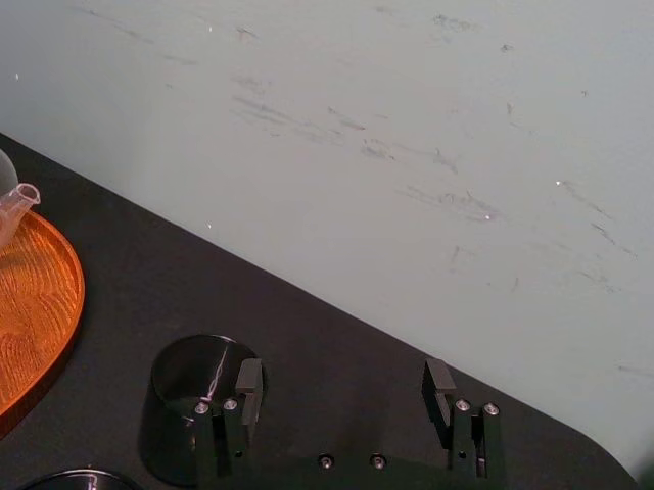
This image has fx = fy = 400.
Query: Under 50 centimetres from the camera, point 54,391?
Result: yes
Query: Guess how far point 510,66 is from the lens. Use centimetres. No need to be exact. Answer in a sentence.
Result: Point 510,66 sits 33 centimetres from the camera.
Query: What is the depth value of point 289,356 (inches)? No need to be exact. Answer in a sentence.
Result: Point 289,356 has a depth from the camera of 14 inches.
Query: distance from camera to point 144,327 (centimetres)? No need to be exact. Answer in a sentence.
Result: The camera sees point 144,327 at a depth of 32 centimetres.
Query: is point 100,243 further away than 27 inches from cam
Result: no
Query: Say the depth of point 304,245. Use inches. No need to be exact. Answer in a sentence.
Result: Point 304,245 appears at a camera distance of 17 inches.
